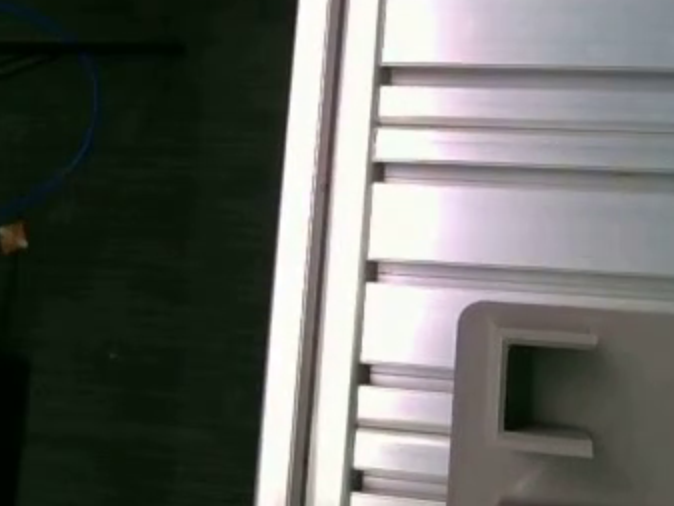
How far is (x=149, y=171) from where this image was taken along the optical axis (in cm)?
125.4

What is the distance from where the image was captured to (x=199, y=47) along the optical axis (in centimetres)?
124.8

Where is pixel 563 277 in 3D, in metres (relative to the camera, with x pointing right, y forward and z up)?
(0.089, 0.309, -0.009)

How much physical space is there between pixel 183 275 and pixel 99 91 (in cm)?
32.4

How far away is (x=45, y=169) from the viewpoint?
127.3 centimetres

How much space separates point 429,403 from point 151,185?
1003mm

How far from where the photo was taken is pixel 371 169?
0.330 metres

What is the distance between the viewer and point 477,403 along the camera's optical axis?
30.1 cm

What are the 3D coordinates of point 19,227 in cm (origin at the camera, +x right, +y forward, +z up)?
(-49.9, 127.2, 4.2)

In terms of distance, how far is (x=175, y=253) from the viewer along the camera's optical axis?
1245 mm

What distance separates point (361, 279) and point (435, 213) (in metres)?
0.041

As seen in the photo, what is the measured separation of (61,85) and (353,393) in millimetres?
1096

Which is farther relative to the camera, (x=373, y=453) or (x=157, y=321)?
(x=157, y=321)

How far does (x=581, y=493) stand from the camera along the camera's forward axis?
30.0cm

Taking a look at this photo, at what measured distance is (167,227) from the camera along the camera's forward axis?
1.248m

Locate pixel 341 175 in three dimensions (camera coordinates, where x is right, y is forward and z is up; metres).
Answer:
(0.002, 0.331, 0.033)

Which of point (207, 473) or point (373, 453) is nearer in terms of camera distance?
point (373, 453)

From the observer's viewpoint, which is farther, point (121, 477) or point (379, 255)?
point (121, 477)

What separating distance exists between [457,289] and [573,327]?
0.157ft

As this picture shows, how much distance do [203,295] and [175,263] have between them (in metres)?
0.067

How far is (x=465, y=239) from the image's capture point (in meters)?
0.317
